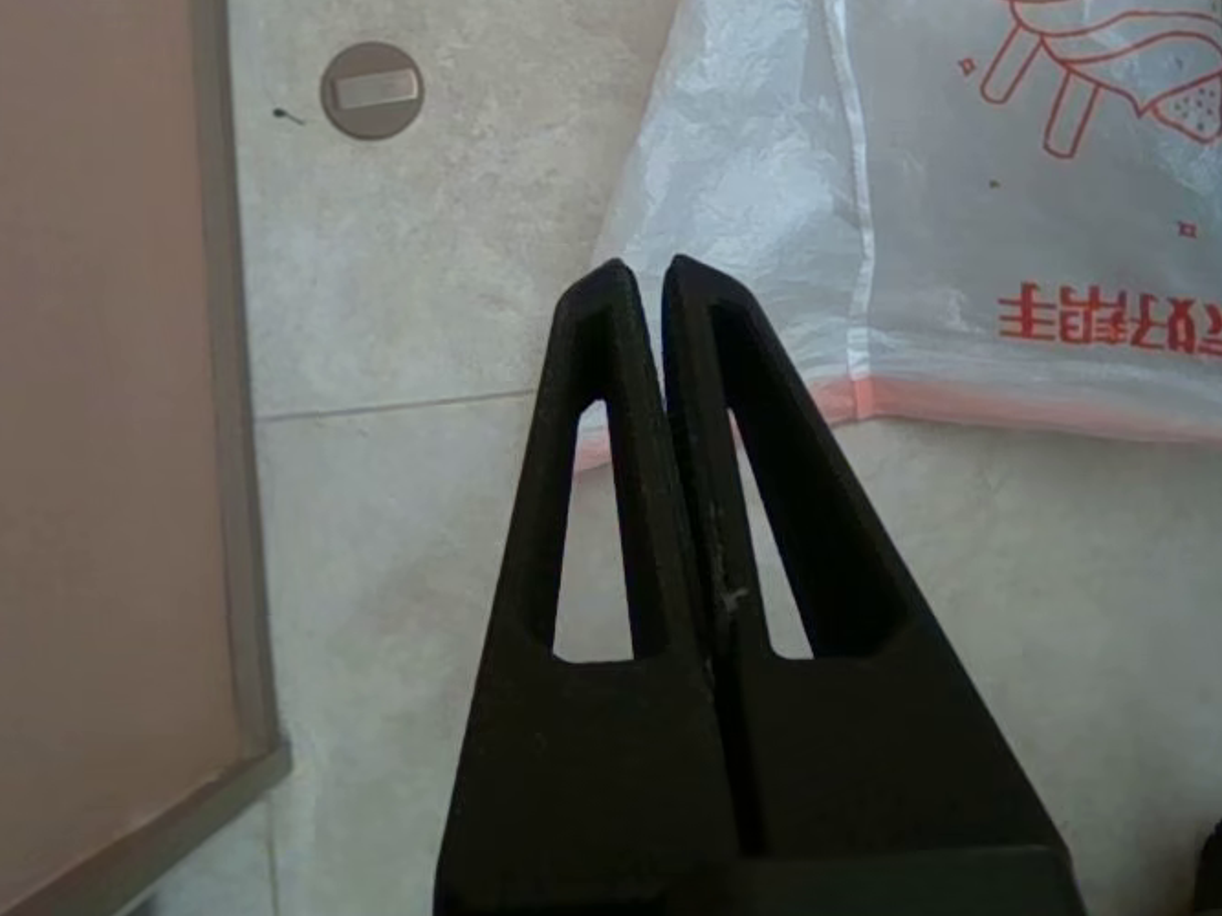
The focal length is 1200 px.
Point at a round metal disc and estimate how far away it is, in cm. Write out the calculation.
Position in the image: (370, 92)
Opposite edges: (321, 90), (422, 90)
Size in pixels = 422 − 321 = 101 px
Real size ≈ 5.8 cm
Distance = focal length × real size / size in pixels = 1200 × 5.8 / 101 = 68.9 cm
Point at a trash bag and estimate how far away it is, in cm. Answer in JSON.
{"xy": [940, 147], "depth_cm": 57.5}
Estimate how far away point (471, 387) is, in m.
0.661
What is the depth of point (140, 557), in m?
0.487
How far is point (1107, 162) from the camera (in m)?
0.522
